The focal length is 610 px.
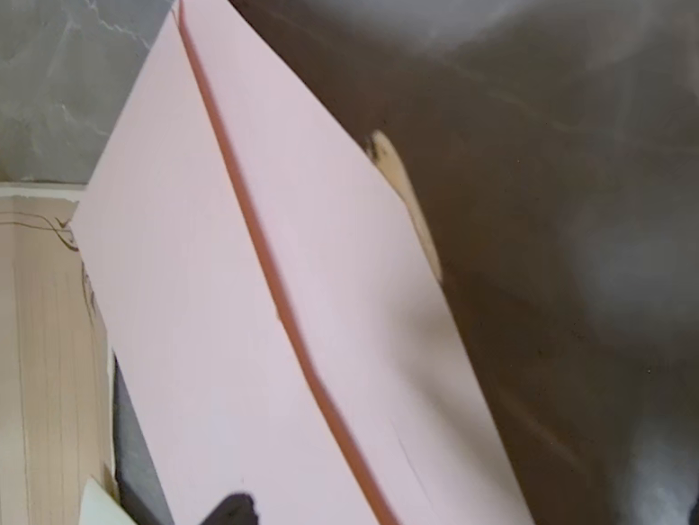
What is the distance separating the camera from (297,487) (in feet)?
0.54

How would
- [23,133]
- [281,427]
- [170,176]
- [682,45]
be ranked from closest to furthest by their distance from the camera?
[682,45], [281,427], [170,176], [23,133]

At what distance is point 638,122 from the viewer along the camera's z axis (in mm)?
93

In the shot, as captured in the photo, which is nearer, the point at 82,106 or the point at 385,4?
the point at 385,4

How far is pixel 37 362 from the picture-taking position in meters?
0.30

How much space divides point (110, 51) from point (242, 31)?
9.7cm

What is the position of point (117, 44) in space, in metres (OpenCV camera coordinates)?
(-0.078, -0.071, 0.220)

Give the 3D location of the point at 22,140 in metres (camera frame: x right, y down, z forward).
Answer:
(-0.140, -0.052, 0.292)

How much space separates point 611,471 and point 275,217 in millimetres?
92

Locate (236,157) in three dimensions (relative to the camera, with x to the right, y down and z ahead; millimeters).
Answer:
(-28, -26, 161)

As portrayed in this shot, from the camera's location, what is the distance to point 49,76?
0.26m

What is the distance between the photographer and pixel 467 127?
0.12 m

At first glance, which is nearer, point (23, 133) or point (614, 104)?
point (614, 104)

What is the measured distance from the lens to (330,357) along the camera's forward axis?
5.86 inches

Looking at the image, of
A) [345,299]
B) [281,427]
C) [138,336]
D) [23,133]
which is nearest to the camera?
[345,299]

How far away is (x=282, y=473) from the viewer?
0.555 ft

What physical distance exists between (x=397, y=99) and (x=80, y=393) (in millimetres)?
197

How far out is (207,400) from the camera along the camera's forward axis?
7.55 inches

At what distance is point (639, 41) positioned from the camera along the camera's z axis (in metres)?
0.09

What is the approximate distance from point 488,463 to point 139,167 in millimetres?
140

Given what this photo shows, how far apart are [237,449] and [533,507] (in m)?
0.09

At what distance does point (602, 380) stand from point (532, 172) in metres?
0.04

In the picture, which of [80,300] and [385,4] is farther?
[80,300]
